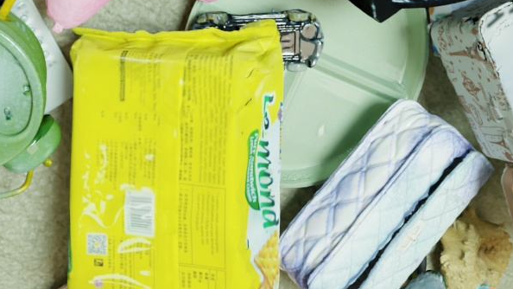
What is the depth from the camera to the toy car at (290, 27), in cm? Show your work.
Edges: (189, 29), (320, 24)
Real span across the view ≈ 10.2 cm
Span in pixels = √((320 - 189)² + (29 - 24)²) = 131 px
Focal length ≈ 790 px
Depth = focal length · real span / span in pixels = 790 · 10.2 / 131 = 61.5 cm
